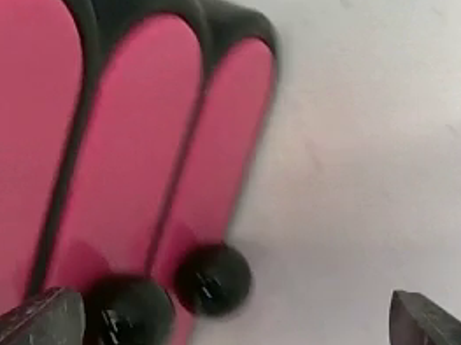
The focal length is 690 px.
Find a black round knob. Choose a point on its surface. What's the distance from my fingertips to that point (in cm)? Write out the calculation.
Where the fingertips would meet: at (231, 306), depth ~ 14.9 cm
Black round knob: at (212, 275), depth ~ 25.8 cm
Forward = object depth - fingertip depth = 25.8 - 14.9 = 10.9 cm
Right of the fingertips ~ -1.1 cm
Down from the fingertips ~ 0.1 cm
Distance = sqrt(forward**2 + right**2 + down**2) = sqrt(10.9**2 + (-1.1)**2 + 0.1**2) = 11.0 cm
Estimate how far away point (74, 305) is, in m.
0.170
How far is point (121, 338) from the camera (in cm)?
20.4
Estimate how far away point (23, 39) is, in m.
0.140
